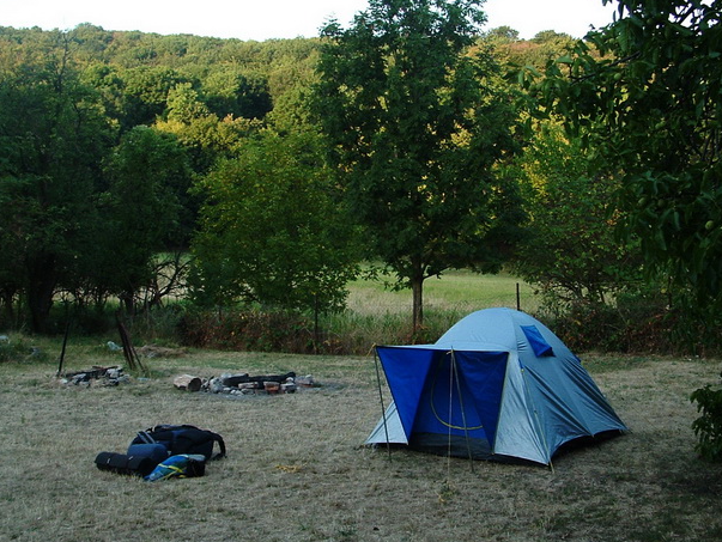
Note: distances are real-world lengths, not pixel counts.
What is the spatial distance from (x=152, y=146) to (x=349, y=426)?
43.2 feet

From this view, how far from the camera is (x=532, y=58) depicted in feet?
137

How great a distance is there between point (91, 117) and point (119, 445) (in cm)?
1442

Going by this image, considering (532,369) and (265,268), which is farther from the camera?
(265,268)

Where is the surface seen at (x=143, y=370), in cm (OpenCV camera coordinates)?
(-403, 184, 1451)

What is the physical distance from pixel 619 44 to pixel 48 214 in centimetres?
1770

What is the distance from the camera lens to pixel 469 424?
29.6 feet

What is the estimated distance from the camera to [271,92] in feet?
178

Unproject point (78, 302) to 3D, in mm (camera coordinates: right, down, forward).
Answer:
(-7756, 852, 21444)

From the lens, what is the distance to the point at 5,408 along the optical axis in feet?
36.9

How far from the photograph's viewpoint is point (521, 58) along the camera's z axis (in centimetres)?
3905

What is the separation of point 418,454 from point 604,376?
654 centimetres

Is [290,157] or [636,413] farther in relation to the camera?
[290,157]

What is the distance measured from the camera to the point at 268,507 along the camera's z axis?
6.98 metres

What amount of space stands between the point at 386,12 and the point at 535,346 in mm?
10904

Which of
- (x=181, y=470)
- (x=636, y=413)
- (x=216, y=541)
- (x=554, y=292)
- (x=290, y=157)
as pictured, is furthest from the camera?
(x=290, y=157)

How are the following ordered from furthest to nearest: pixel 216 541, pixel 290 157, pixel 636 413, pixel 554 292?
pixel 290 157 > pixel 554 292 > pixel 636 413 > pixel 216 541

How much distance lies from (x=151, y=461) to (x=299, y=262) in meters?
11.6

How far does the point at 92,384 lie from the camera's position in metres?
13.2

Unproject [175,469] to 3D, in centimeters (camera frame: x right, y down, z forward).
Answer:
(-185, 198, 784)

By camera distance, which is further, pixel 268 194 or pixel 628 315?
pixel 268 194

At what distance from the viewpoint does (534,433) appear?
8469 mm

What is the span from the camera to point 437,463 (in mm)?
8589
